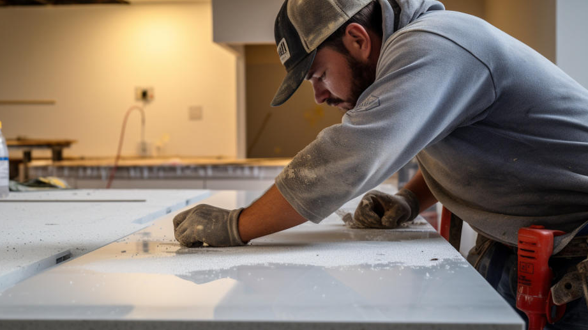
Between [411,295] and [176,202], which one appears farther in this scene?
[176,202]

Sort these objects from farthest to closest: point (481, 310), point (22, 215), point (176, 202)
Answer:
point (176, 202)
point (22, 215)
point (481, 310)

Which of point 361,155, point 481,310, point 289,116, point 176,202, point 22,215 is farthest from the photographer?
point 289,116

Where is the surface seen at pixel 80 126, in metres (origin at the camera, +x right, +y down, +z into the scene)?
(-2.05, -0.37, 4.90)

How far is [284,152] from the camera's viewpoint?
429cm

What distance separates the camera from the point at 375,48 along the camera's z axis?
3.48 feet

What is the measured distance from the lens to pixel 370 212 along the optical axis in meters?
1.19

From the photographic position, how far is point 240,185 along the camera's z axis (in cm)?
327

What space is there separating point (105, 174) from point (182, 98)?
164 centimetres

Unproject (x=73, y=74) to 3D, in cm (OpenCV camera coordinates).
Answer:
(-211, -87, 488)

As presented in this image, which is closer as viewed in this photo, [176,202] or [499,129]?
[499,129]

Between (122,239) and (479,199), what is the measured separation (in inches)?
28.9

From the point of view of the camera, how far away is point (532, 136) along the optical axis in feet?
3.19

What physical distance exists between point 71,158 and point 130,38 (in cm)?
125

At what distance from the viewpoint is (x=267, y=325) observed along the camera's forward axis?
1.68ft

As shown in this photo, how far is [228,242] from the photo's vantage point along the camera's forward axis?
0.94m

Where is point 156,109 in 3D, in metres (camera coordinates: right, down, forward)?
(-1.30, -0.52, 4.82)

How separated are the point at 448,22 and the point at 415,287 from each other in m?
0.50

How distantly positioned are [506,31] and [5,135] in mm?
4538

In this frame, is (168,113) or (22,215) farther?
(168,113)

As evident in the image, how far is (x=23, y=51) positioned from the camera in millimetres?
4913

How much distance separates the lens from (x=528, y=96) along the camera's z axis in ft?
3.13

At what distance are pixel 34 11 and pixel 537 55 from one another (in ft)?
16.4
